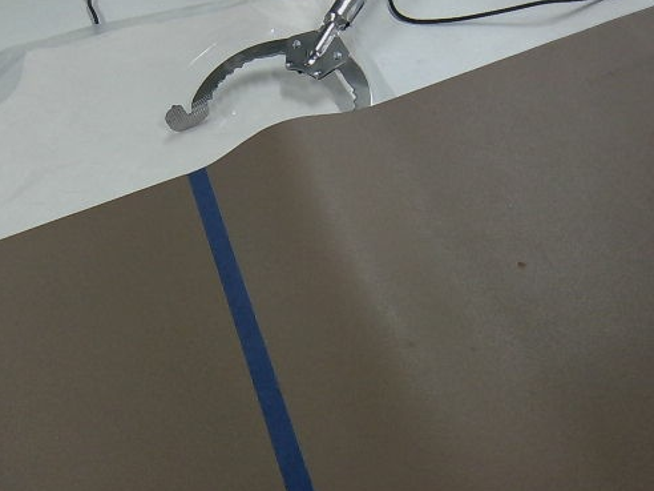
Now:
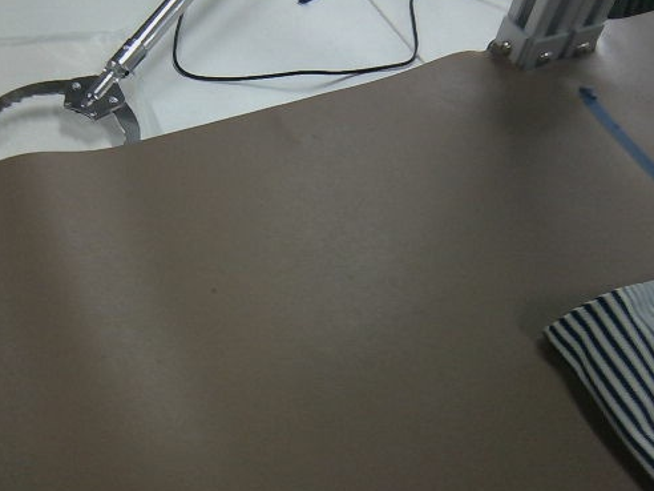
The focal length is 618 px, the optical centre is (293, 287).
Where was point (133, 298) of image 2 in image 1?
[431, 276]
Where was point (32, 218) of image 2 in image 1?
[306, 191]
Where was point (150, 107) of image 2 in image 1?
[372, 59]
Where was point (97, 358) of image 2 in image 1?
[403, 346]
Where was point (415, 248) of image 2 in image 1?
out of view
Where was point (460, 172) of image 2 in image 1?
out of view
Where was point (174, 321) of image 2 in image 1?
[483, 302]
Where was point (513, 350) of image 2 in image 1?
out of view
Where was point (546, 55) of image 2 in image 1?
out of view
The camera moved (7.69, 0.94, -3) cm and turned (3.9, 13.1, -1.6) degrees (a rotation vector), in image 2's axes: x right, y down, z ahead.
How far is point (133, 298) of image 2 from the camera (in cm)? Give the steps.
In image 1: (431, 276)
Lens distortion: small
Without the rotation = (431, 276) rotated by (-3.9, -13.1, 1.6) degrees = (287, 320)
Disparity in x = 287 - 133 = 154 px
Pixels from centre = 287 - 293 = -6 px
Depth = (focal length · move right - pixels from centre · move ahead) / disparity = (618 · 7.69 - (-6) · (-3)) / 154 = (4752.42 - 18) / 154 = 4734.42 / 154 = 30.7 cm
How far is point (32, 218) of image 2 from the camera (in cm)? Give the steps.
In image 1: (306, 191)
Lens distortion: small
Without the rotation = (306, 191) rotated by (-3.9, -13.1, 1.6) degrees = (165, 231)
Disparity in x = 165 - 32 = 133 px
Pixels from centre = 165 - 293 = -128 px
Depth = (focal length · move right - pixels from centre · move ahead) / disparity = (618 · 7.69 - (-128) · (-3)) / 133 = (4752.42 - 384) / 133 = 4368.42 / 133 = 32.8 cm
